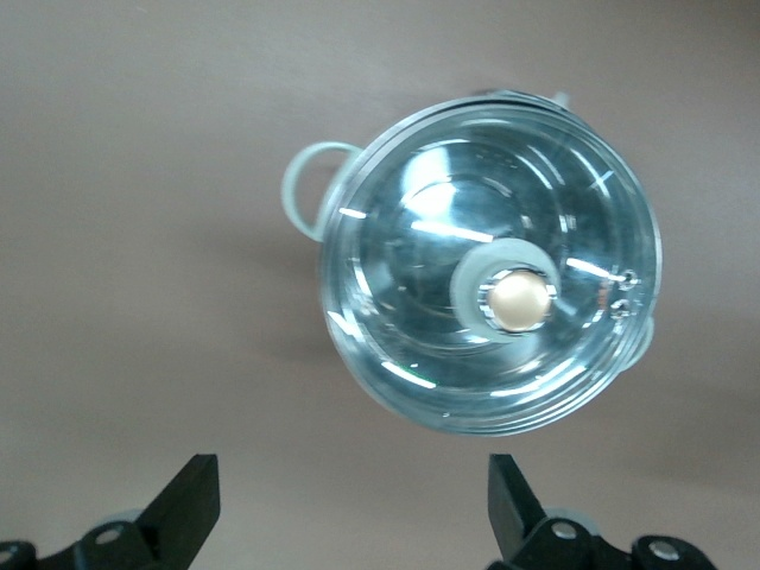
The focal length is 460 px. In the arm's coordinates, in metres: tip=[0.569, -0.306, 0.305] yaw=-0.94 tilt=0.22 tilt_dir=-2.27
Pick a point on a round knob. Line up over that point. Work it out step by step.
Round knob: at (518, 299)
Where the gripper would land: (355, 296)
Error right in the image ≈ 0.097 m
Error up in the image ≈ 0.019 m
Image right, in the arm's axes = (cos(yaw), sin(yaw)) = (cos(-0.94), sin(-0.94)) = (0.590, -0.808)
Image up, in the arm's axes = (-sin(yaw), cos(yaw)) = (0.808, 0.590)
Move = error right × image right + error up × image up = 0.097 × (0.590, -0.808) + 0.019 × (0.808, 0.590) = (0.073, -0.067) m
Target = tip + move = (0.569, -0.306) + (0.073, -0.067) = (0.642, -0.373) m
Length of the move = √(0.073² + (-0.067)²) = 0.099 m
Lined up to begin with (within 0.02 m)? 0.099 ≥ 0.02, so no
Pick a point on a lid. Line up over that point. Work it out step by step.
Lid: at (492, 248)
Where the gripper would land: (355, 296)
Error right in the image ≈ 0.090 m
Error up in the image ≈ 0.043 m
Image right, in the arm's axes = (cos(yaw), sin(yaw)) = (cos(-0.94), sin(-0.94)) = (0.590, -0.808)
Image up, in the arm's axes = (-sin(yaw), cos(yaw)) = (0.808, 0.590)
Move = error right × image right + error up × image up = 0.090 × (0.590, -0.808) + 0.043 × (0.808, 0.590) = (0.088, -0.047) m
Target = tip + move = (0.569, -0.306) + (0.088, -0.047) = (0.657, -0.353) m
Length of the move = √(0.088² + (-0.047)²) = 0.100 m
Lined up to begin with (within 0.02 m)? 0.100 ≥ 0.02, so no
